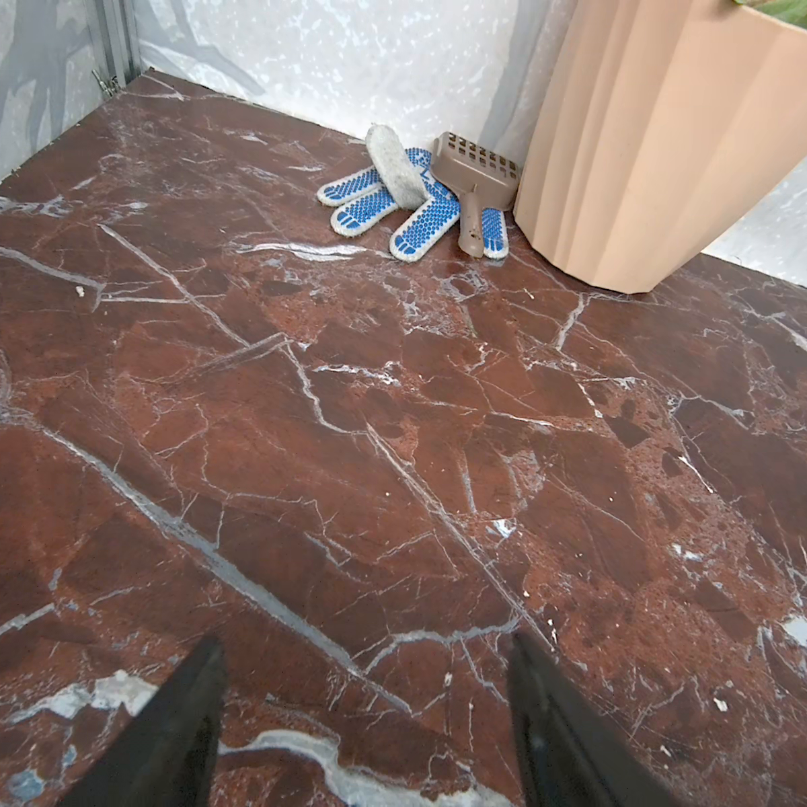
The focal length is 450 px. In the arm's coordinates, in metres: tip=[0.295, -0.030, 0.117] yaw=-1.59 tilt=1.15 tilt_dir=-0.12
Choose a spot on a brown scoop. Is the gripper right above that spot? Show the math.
Brown scoop: pixel (471, 169)
Spot straight below the gripper: (298, 722)
Error right in the picture ~ 0.122 m
Error up in the picture ~ 0.391 m
Picture right, in the arm's axes = (cos(yaw), sin(yaw)) = (cos(-1.59), sin(-1.59)) = (-0.019, -1.000)
Picture up, in the arm's axes = (-sin(yaw), cos(yaw)) = (1.000, -0.019)
Move = error right * picture right + error up * picture up = 0.122 * (-0.019, -1.000) + 0.391 * (1.000, -0.019) = (0.389, -0.129) m
Goal = tip + move = (0.295, -0.030) + (0.389, -0.129) = (0.684, -0.159) m
Length of the move = sqrt(0.389**2 + (-0.129)**2) = 0.410 m
Lined up (within 0.02 m)? 0.410 >= 0.02, so no
